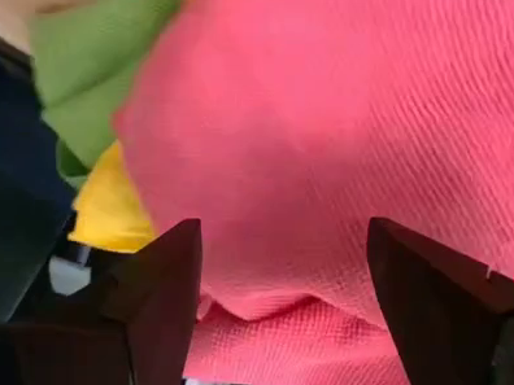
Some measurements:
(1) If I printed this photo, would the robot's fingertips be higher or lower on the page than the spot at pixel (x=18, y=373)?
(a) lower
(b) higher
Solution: b
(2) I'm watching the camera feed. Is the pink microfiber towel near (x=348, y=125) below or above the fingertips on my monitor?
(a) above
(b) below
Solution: a
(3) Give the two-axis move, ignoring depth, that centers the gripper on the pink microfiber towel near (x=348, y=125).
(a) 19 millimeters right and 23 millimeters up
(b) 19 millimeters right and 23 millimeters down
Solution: a
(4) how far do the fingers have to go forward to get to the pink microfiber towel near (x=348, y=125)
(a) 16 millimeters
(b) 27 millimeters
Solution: b
